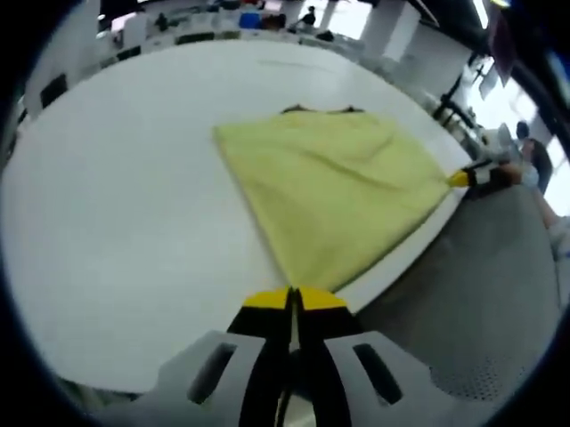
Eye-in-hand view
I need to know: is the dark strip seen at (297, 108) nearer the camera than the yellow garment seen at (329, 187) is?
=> No
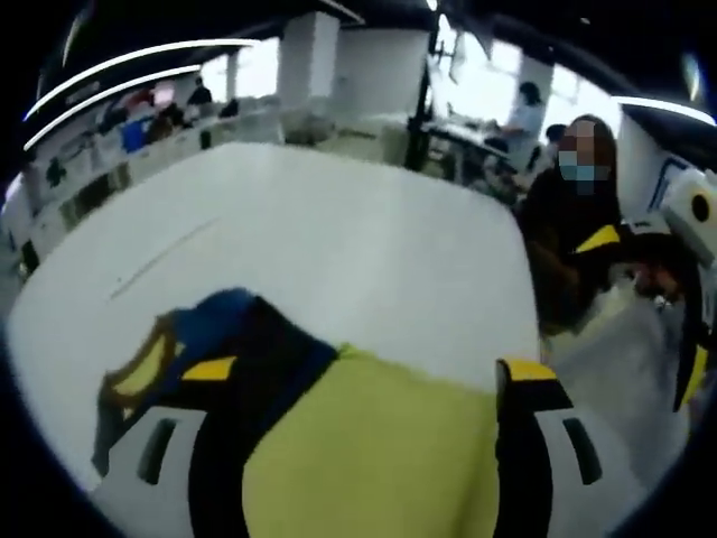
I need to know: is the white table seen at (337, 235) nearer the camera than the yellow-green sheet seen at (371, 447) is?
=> No
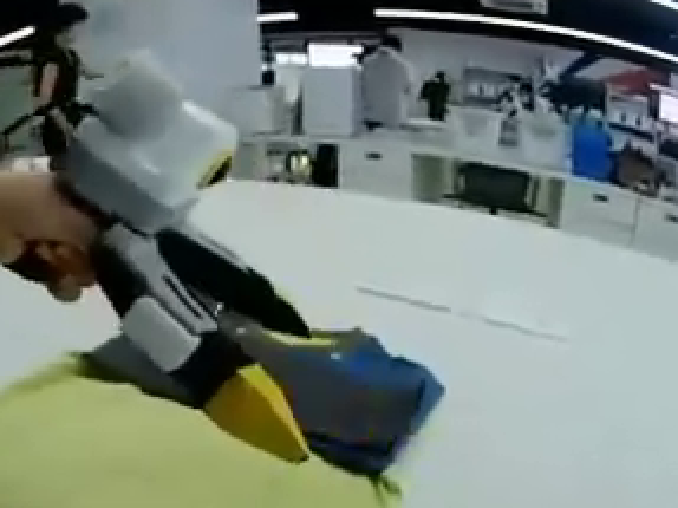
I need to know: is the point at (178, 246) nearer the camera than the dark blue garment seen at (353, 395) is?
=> Yes
